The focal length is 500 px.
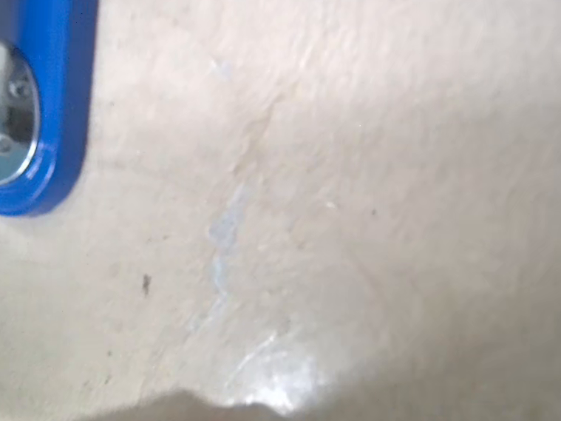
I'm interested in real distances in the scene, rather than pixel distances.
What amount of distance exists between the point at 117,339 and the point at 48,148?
0.041m

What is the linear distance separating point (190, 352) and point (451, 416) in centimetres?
5.0

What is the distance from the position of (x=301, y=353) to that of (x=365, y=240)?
0.023 metres

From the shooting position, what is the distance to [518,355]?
0.078 metres

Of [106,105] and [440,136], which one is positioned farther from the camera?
[106,105]

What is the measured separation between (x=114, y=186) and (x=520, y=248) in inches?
3.01

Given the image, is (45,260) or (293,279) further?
(45,260)

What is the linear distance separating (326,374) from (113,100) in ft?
0.218

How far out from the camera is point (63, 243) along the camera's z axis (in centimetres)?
11.1

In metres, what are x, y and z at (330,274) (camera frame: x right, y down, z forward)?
(0.008, 0.010, 0.088)

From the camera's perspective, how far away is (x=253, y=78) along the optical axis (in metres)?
0.090

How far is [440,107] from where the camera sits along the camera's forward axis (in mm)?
79

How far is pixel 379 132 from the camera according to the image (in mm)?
82

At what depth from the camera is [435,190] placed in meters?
0.080

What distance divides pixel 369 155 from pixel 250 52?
0.090 ft

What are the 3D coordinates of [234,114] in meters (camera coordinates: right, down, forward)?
(-0.009, -0.016, 0.092)

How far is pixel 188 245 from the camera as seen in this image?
3.86 inches

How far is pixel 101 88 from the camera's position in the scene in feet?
0.338

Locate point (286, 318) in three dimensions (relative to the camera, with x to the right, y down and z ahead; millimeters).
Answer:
(1, 19, 91)

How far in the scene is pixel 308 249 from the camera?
0.089 meters

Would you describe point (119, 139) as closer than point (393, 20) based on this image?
No
